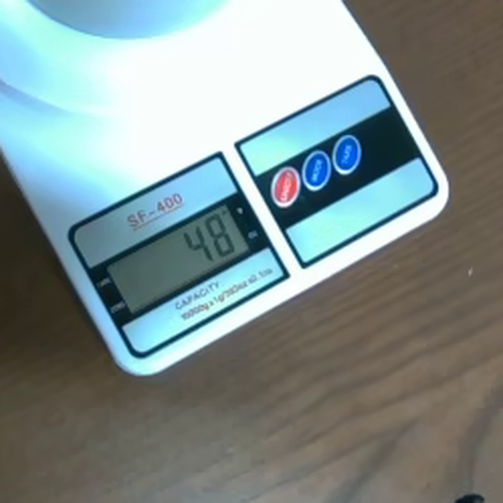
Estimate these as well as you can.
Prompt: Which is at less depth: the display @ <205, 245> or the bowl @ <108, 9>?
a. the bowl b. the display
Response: a.

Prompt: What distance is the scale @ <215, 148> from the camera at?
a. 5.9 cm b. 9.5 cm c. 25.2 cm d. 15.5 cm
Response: c.

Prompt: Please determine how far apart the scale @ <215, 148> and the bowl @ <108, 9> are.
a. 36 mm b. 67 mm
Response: b.

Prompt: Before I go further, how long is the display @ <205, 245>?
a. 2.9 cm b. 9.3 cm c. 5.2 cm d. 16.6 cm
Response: c.

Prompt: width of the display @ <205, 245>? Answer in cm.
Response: 2.0 cm

